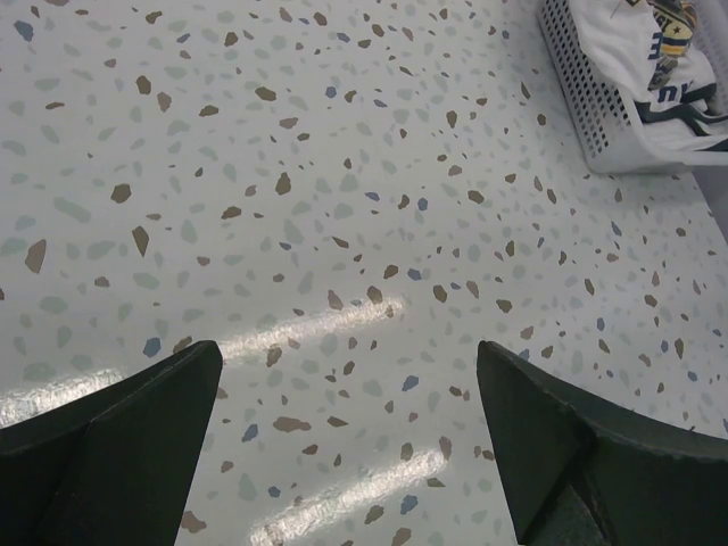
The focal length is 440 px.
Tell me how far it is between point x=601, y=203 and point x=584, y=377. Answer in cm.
24 centimeters
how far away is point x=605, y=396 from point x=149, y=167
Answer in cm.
52 centimeters
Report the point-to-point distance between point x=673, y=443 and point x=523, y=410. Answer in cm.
4 centimeters
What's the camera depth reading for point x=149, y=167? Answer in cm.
39 centimeters
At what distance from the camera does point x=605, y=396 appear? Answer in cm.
49 centimeters
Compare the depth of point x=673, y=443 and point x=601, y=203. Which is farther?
point x=601, y=203
